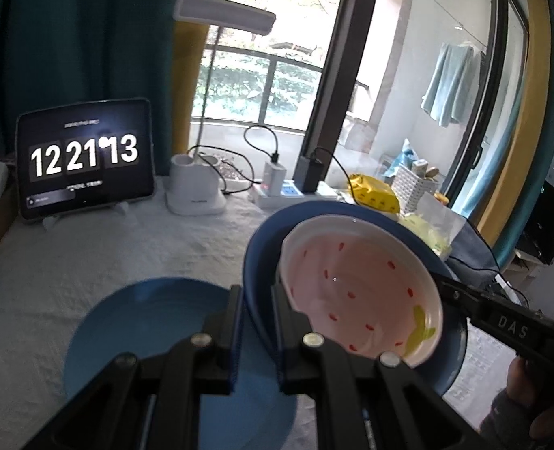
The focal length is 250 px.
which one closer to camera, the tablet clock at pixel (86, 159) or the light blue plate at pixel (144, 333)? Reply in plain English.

Comparing the tablet clock at pixel (86, 159) and the light blue plate at pixel (144, 333), the smaller distance from the camera belongs to the light blue plate.

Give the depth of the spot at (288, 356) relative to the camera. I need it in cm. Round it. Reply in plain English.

The camera sees the spot at (288, 356) at a depth of 7 centimetres.

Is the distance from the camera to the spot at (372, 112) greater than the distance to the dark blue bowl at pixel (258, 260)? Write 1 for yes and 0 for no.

1

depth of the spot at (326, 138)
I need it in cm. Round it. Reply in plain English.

From the lens, the spot at (326, 138) is about 61 centimetres away.

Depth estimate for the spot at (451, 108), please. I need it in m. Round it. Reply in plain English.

The distance between the lens and the spot at (451, 108) is 1.31 metres.

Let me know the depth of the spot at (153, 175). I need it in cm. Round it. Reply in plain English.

The spot at (153, 175) sits 37 centimetres from the camera.

